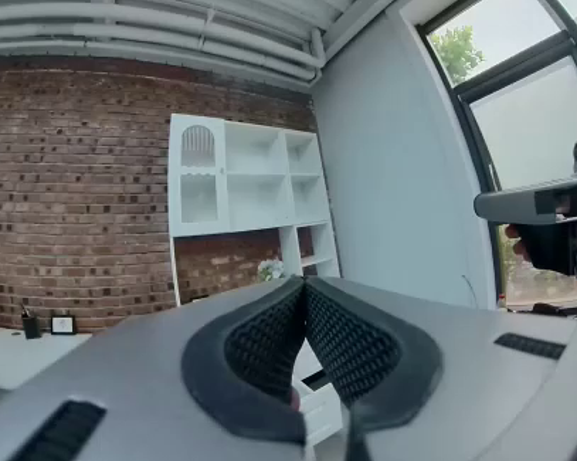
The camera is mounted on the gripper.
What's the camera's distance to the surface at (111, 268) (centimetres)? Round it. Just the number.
107
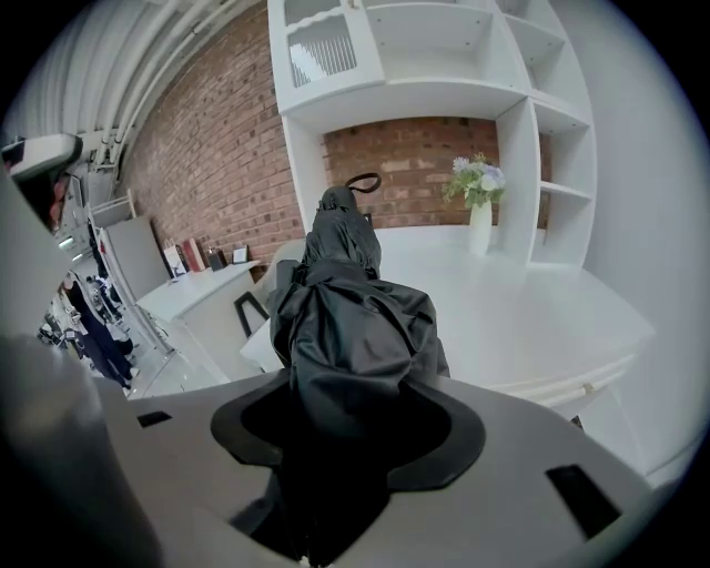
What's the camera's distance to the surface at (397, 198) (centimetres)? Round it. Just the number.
66
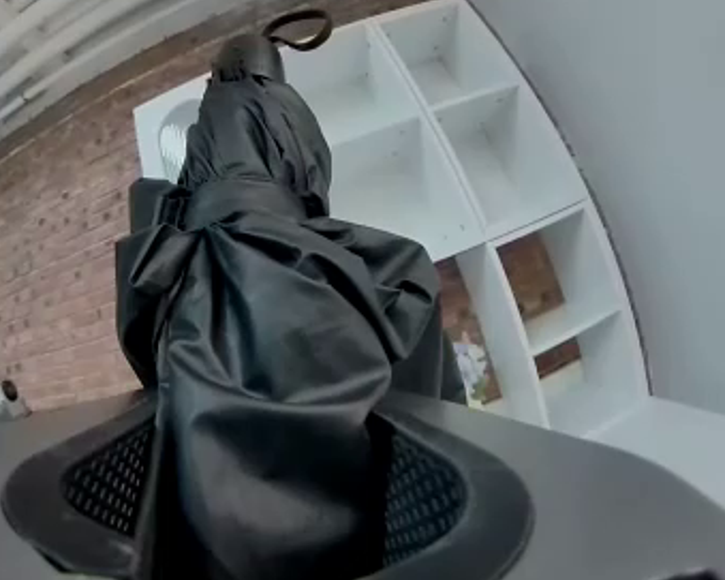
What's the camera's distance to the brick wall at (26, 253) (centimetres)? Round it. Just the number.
90
